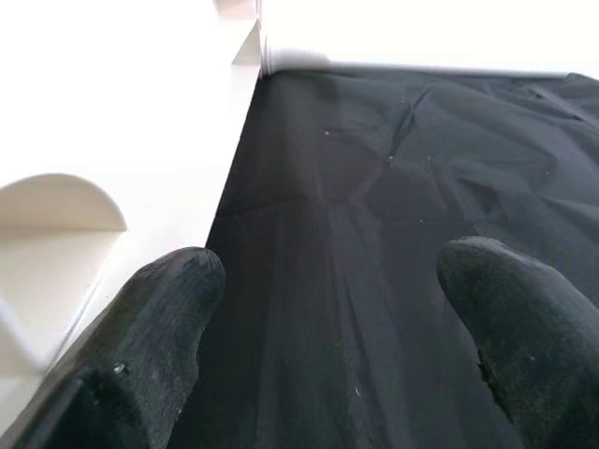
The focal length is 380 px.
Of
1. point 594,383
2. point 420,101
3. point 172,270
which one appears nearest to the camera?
point 594,383

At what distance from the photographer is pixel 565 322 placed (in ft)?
0.206

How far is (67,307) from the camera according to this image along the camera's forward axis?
8.4 cm

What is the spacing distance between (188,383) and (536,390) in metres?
0.066

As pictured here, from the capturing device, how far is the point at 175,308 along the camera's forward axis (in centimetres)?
7.4

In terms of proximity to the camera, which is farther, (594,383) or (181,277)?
(181,277)

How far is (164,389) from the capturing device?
0.224 ft

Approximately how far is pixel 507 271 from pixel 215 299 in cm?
6.7

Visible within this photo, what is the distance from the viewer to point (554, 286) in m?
0.069

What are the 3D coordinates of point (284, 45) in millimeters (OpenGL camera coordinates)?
(-19, 240, -515)

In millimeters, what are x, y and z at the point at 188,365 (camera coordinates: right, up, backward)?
(-23, -30, -78)

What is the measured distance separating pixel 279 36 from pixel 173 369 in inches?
20.35

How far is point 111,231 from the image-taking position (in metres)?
0.106

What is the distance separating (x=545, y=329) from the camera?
0.212 feet

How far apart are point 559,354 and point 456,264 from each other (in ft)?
0.112

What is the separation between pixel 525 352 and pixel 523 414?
0.012m

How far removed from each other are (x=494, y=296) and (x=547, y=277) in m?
0.011

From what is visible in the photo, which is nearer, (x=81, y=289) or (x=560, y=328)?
(x=560, y=328)

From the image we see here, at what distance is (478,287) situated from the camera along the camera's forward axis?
0.084 m

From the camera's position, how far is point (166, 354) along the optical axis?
0.069 m

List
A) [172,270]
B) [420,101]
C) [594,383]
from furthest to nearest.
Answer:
[420,101] > [172,270] > [594,383]

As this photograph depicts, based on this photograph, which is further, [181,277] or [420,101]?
[420,101]

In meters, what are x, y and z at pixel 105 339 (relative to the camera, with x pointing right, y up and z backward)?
(-0.031, -0.019, -0.060)
